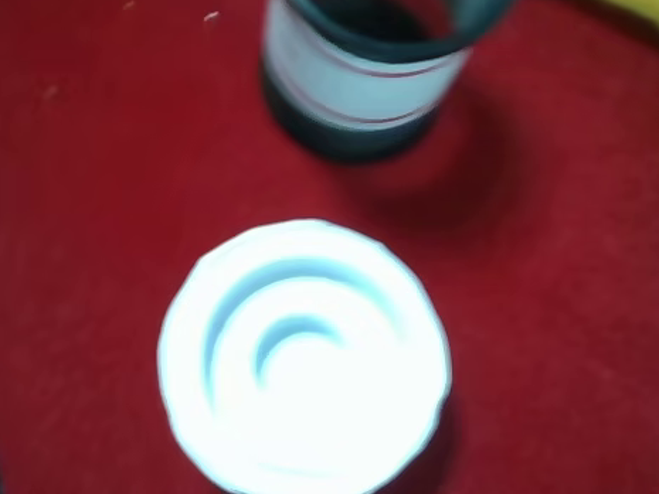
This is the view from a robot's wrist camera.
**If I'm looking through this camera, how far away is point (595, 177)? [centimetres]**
Estimated at 38.5 centimetres.

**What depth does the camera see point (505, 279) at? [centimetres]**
Depth: 36.5 centimetres.

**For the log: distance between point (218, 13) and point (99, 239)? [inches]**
About 4.5 inches, straight-line.

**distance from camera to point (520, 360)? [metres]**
Depth: 0.356 metres.

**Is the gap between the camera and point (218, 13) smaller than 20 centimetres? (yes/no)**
No

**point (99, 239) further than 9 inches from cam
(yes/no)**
Yes

